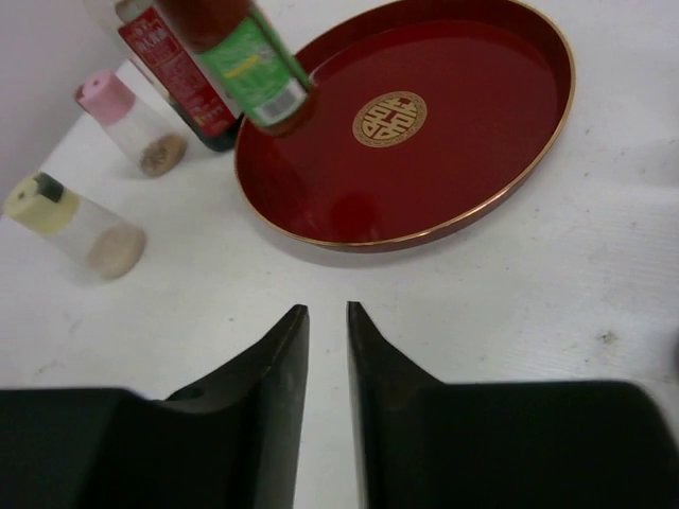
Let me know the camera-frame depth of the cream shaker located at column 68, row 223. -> 14.3 inches from the camera.
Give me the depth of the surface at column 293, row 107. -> 11.8 inches, roughly.
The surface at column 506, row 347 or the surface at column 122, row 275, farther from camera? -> The surface at column 122, row 275 is farther.
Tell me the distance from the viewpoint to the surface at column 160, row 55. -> 14.1 inches from the camera.
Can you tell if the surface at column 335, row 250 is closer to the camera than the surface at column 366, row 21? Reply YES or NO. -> YES.
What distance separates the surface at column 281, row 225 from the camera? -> The camera is 14.0 inches from the surface at column 281, row 225.
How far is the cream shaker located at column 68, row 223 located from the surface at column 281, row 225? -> Best guess: 7.5 inches.
